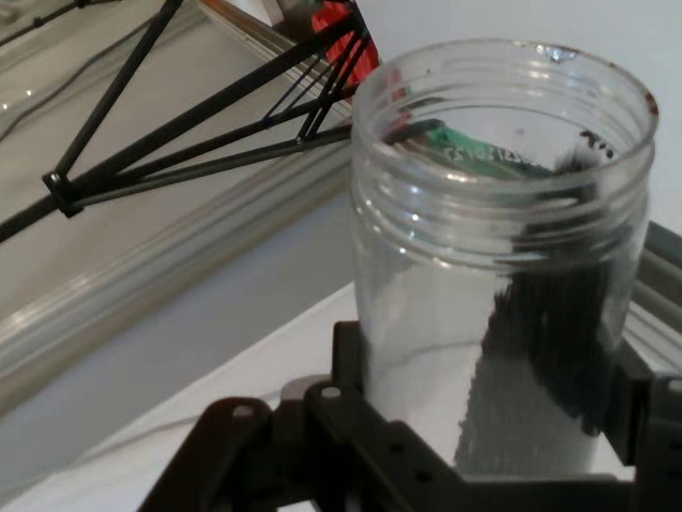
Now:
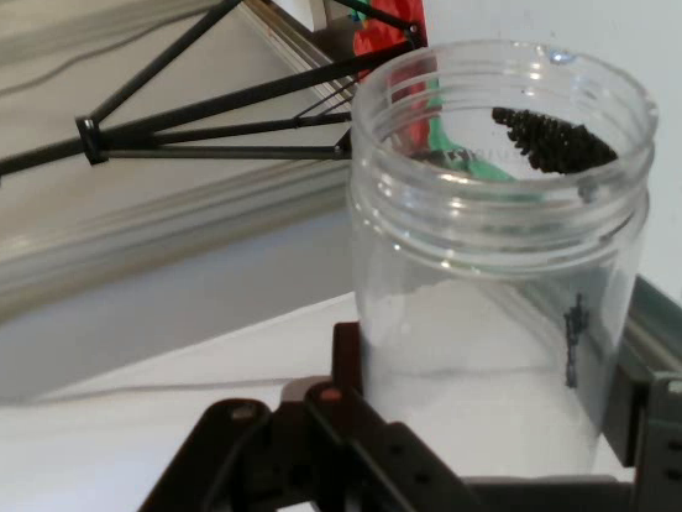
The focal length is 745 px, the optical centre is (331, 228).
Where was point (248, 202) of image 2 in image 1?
[245, 211]
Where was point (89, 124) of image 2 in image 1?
[56, 178]
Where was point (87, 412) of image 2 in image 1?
[124, 459]
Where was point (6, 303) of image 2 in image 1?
[38, 368]
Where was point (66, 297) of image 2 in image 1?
[92, 348]
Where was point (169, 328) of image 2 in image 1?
[191, 356]
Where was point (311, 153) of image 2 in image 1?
[275, 151]
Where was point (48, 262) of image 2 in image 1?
[67, 319]
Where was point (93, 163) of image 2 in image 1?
[69, 216]
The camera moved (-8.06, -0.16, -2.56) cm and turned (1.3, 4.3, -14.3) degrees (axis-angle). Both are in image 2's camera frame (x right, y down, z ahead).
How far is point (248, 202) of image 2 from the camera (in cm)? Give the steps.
Match in image 1: (245, 211)
Lens distortion: small
Corrected for the turn = (245, 211) rotated by (-1.3, -4.3, 14.3) degrees = (193, 200)
Disparity in x = 193 - 248 = -55 px
Pixels from centre = 193 - 331 = -138 px
Depth = (focal length * move right - pixels from centre * move ahead) / disparity = (745 * (-8.06) - (-138) * (-2.56)) / (-55) = (-6004.7 - 353.28) / (-55) = -6357.98 / (-55) = 115.6 cm
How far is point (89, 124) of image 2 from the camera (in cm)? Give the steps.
Match in image 1: (56, 178)
Lens distortion: small
Corrected for the turn = (56, 178) rotated by (-1.3, -4.3, 14.3) degrees = (11, 118)
Disparity in x = 11 - 89 = -78 px
Pixels from centre = 11 - 331 = -320 px
Depth = (focal length * move right - pixels from centre * move ahead) / disparity = (745 * (-8.06) - (-320) * (-2.56)) / (-78) = (-6004.7 - 819.2) / (-78) = -6823.9 / (-78) = 87.5 cm
